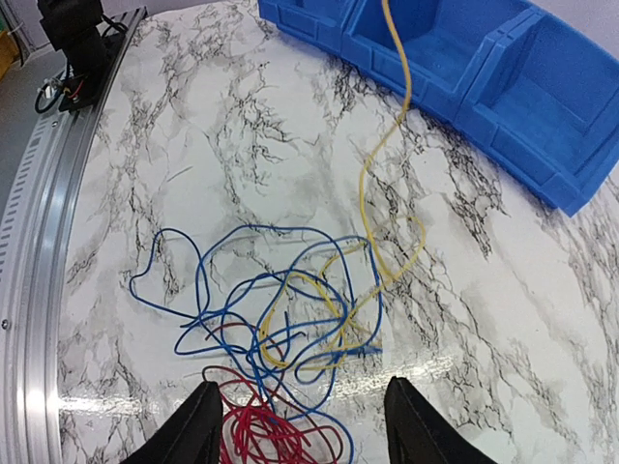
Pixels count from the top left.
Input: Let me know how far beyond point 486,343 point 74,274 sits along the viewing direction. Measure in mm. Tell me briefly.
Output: The front-to-back separation from point 486,343 back to point 74,274 is 34 mm.
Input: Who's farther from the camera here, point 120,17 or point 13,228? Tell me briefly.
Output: Of point 120,17 and point 13,228, the more remote from the camera is point 120,17.
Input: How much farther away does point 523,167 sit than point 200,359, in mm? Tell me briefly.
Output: Point 523,167 is more remote from the camera than point 200,359 by 39 mm.
